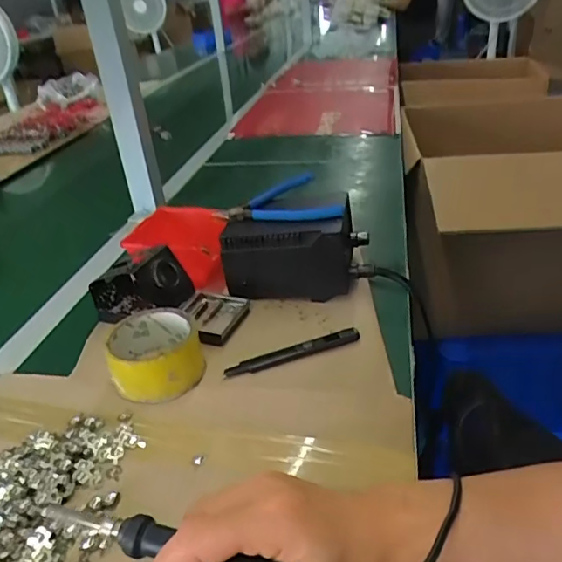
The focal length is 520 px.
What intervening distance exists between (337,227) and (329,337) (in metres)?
0.122

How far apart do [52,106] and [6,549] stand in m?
1.516

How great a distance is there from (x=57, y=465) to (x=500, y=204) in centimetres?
94.7

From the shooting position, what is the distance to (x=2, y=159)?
1162 millimetres

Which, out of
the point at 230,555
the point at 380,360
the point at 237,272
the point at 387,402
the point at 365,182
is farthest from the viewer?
the point at 365,182

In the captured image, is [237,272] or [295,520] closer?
[295,520]

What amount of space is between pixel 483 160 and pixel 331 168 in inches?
11.74

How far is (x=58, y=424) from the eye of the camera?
0.464m

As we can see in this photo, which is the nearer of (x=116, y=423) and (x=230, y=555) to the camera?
(x=230, y=555)

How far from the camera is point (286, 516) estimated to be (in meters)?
0.273

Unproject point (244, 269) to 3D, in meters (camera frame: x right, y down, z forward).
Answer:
(-0.041, -0.013, 0.583)

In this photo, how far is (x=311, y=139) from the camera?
110.0 centimetres

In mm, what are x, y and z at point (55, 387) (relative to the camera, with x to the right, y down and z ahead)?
(-216, 102, 498)

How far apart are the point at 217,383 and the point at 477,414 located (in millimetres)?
434

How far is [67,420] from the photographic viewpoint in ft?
1.530

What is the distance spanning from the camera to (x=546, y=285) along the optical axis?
4.679 feet

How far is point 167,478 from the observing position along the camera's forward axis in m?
0.398

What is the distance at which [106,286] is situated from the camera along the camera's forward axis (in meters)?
0.584

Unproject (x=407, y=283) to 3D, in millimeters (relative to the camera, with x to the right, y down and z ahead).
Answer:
(143, 2, 589)

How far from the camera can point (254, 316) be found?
583 millimetres

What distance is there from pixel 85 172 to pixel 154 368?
47.42 inches

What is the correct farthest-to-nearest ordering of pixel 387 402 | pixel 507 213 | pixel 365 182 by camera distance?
pixel 507 213 > pixel 365 182 > pixel 387 402

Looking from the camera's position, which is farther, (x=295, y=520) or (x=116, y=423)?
(x=116, y=423)
